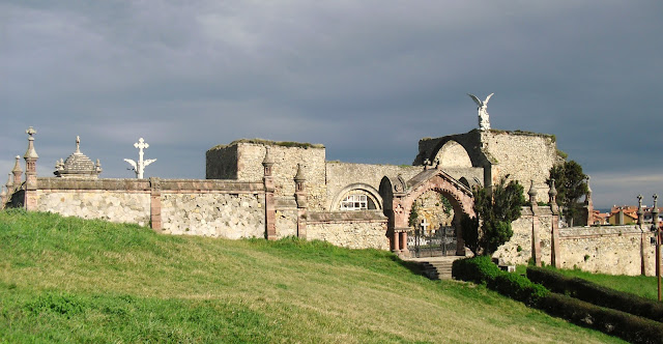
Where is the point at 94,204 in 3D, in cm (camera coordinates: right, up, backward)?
(-863, -119, -2214)

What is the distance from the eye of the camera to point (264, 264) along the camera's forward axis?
61.2 feet

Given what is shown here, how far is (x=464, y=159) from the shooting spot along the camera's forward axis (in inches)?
1735

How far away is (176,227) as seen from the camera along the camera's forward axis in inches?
921

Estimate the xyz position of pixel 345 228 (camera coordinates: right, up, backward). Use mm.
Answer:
(594, -2397, -25797)

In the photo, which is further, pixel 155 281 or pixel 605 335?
pixel 605 335

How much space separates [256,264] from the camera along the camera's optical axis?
18109 millimetres

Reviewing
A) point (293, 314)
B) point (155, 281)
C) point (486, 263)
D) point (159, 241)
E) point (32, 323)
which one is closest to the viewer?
point (32, 323)

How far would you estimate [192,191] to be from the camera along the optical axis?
23.8 m

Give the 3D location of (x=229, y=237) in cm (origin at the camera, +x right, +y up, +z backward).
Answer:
(-408, -263, -2427)

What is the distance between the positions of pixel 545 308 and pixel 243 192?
1231cm

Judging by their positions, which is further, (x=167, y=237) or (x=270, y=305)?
(x=167, y=237)

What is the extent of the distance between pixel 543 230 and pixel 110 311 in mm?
24859

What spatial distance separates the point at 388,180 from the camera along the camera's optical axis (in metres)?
26.7

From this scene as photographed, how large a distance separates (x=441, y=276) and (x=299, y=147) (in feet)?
43.0

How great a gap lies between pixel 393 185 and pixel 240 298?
15192 mm

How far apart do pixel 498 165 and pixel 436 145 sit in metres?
4.54

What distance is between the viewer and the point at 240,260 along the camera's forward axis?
18.1m

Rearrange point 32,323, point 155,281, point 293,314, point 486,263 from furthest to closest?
point 486,263, point 155,281, point 293,314, point 32,323

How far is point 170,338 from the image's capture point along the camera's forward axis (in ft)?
29.8

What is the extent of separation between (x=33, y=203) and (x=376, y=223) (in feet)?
44.1

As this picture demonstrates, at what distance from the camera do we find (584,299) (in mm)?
22875

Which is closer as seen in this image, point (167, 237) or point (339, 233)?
point (167, 237)
